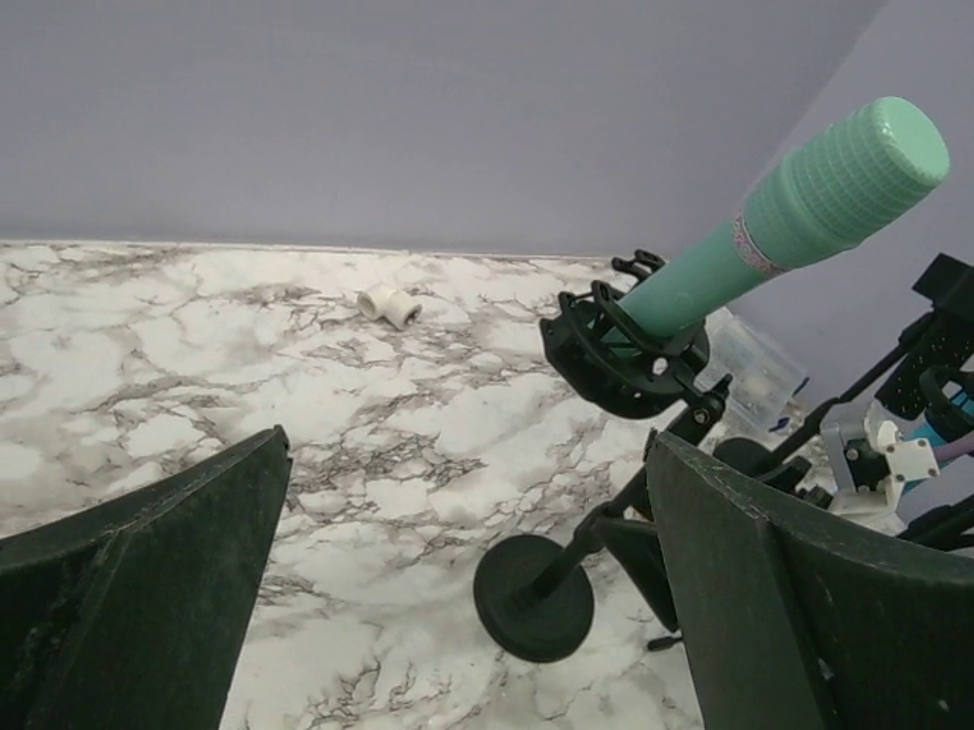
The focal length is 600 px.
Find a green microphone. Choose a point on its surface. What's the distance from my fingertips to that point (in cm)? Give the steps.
Where the fingertips would meet: pixel (465, 447), depth: about 14.9 cm
Green microphone: pixel (843, 186), depth: about 20.7 cm
Ahead = object depth - fingertip depth = 20.7 - 14.9 = 5.8 cm
Right of the fingertips: about 13.0 cm
Down from the fingertips: about -8.4 cm
Total distance = sqrt(ahead^2 + right^2 + down^2) = sqrt(5.8^2 + 13.0^2 + (-8.4)^2) = 16.5 cm
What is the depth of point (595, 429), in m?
0.688
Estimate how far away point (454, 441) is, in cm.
60.5
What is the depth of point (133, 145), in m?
0.567
